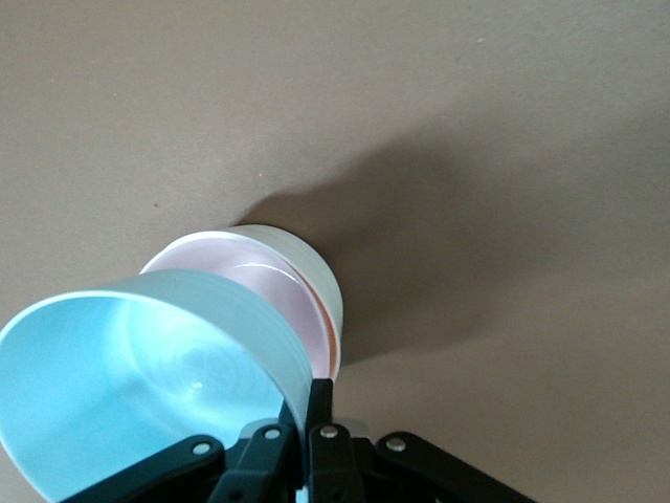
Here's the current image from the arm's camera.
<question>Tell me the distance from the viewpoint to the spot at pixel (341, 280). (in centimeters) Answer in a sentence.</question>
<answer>Relative to the camera, the spot at pixel (341, 280) sits at a depth of 23.9 cm.</answer>
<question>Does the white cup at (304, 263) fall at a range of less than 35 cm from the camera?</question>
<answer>Yes.</answer>
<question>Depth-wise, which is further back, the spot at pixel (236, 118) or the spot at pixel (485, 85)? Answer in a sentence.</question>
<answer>Of the spot at pixel (236, 118) and the spot at pixel (485, 85), the one farther from the camera is the spot at pixel (236, 118).</answer>
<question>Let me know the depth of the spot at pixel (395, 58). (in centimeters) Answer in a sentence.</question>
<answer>Along the camera's viewing axis, the spot at pixel (395, 58) is 18.6 cm out.</answer>
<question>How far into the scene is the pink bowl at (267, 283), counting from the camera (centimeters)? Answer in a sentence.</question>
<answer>The pink bowl at (267, 283) has a depth from the camera of 21.7 cm.</answer>
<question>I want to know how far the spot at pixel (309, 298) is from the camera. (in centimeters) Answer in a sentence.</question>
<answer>The camera depth at the spot at pixel (309, 298) is 21.0 cm.</answer>
